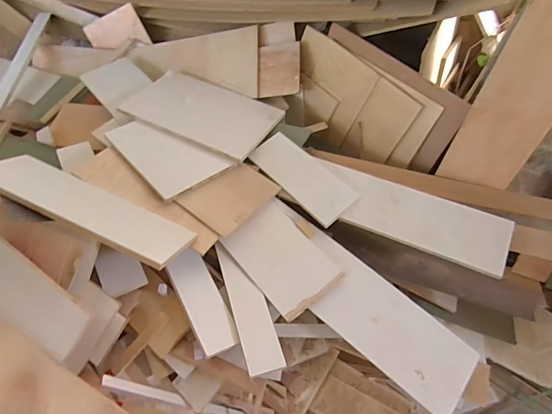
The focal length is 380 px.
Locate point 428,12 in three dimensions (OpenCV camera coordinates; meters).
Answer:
(0.494, -0.632, 1.225)

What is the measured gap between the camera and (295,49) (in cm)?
144.3

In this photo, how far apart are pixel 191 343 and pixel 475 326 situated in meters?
0.955

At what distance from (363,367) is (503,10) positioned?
148.0 cm

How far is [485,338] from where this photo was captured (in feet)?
4.217

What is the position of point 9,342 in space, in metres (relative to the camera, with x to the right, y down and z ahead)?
(-0.605, 0.306, 0.887)

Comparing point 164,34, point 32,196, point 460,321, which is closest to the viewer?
point 32,196

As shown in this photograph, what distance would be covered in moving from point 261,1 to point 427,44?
2.315 ft

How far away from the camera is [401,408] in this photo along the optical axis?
1150mm

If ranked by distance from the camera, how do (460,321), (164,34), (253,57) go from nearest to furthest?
(460,321) < (253,57) < (164,34)

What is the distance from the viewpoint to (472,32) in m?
1.581

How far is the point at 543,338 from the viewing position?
1.304 metres

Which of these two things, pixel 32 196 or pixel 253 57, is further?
pixel 253 57

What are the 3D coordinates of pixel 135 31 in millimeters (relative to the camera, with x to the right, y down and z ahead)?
(-586, -735, 1592)

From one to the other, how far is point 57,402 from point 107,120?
0.888m

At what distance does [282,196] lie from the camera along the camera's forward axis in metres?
1.211

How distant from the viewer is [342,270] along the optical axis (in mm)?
1121

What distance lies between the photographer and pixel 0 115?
5.155 ft

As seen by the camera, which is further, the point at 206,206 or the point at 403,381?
the point at 206,206

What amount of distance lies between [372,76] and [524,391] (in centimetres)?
115.4

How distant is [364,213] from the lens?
116.8cm

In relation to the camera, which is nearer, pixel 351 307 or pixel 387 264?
pixel 351 307

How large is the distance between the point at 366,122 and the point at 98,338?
1.060 meters
